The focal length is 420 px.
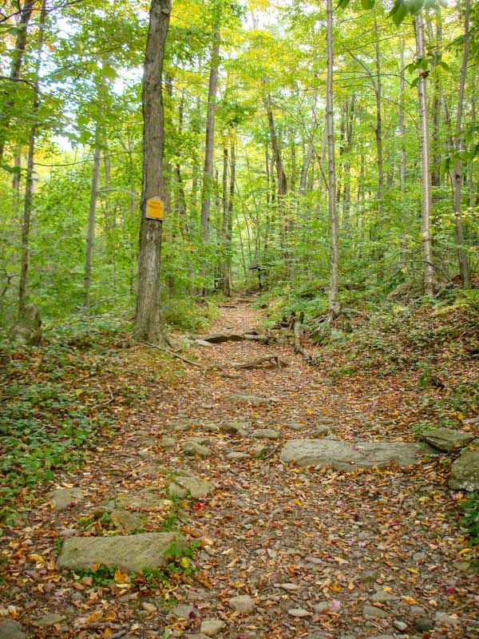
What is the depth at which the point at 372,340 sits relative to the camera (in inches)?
335

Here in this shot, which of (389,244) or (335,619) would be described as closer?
(335,619)

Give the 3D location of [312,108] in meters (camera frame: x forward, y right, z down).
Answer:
(19.69, 3.41, -9.84)

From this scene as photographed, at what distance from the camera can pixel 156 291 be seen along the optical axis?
779 centimetres

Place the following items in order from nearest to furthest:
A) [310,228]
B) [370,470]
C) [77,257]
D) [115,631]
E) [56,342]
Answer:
[115,631] → [370,470] → [56,342] → [77,257] → [310,228]

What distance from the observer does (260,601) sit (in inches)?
108

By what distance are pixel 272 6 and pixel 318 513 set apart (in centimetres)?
1924

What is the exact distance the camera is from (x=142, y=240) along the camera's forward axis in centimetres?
768

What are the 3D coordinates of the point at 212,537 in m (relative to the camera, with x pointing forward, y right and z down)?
(3.36, -0.21, 1.74)

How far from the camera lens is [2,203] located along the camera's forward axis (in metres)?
10.2

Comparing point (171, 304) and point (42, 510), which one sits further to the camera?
point (171, 304)

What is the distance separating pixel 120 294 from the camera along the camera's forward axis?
39.4 feet

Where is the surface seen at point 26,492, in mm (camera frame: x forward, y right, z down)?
(3598, -1812, 1472)

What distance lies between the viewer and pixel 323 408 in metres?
6.46

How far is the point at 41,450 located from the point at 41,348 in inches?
112

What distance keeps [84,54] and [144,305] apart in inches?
195

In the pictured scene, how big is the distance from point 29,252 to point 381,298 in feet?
28.6

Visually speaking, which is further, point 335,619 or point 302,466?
point 302,466

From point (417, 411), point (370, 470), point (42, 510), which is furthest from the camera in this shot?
point (417, 411)

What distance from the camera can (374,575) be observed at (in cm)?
297

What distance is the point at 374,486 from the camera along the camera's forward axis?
13.6ft

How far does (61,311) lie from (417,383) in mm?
7960

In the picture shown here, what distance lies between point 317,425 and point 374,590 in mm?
2972
